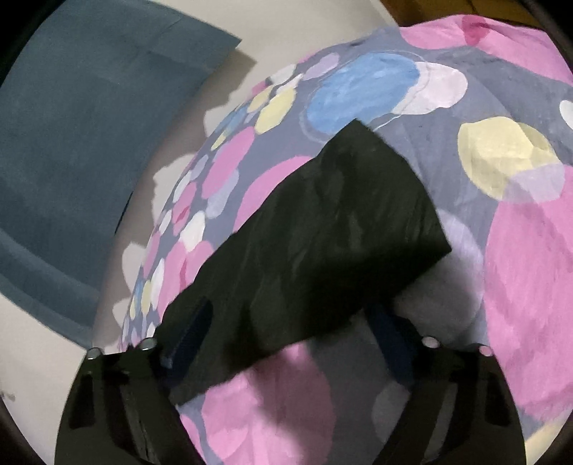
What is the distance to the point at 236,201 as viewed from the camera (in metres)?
0.289

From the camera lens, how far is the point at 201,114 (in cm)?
70.2

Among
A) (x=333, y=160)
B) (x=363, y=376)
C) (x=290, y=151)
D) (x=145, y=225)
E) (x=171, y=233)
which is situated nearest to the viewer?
(x=363, y=376)

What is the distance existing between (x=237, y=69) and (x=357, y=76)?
77.3 cm

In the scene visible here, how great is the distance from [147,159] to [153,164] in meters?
0.065

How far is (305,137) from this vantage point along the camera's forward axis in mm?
227

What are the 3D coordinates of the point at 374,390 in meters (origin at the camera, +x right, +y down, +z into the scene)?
(0.043, 0.075, 0.086)

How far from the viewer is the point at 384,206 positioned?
0.122 meters

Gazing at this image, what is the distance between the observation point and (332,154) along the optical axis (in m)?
0.170

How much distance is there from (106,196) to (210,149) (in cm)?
40.2

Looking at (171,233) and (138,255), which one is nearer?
(171,233)

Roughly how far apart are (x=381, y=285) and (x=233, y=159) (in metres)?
0.352

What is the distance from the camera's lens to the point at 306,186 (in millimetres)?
176

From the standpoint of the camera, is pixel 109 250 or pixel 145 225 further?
pixel 145 225

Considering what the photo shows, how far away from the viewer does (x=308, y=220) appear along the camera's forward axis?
0.159m

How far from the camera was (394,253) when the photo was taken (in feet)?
0.354

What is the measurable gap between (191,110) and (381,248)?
86.9 cm

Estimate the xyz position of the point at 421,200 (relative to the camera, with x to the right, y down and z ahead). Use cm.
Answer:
(7.5, -2.4, 10.7)

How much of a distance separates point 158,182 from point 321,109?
0.728m

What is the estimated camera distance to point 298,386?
4.62 inches

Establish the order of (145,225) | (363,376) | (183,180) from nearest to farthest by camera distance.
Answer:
(363,376) < (183,180) < (145,225)

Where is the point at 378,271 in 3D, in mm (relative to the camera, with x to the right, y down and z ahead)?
(48, 16, 111)

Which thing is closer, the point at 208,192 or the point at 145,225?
the point at 208,192
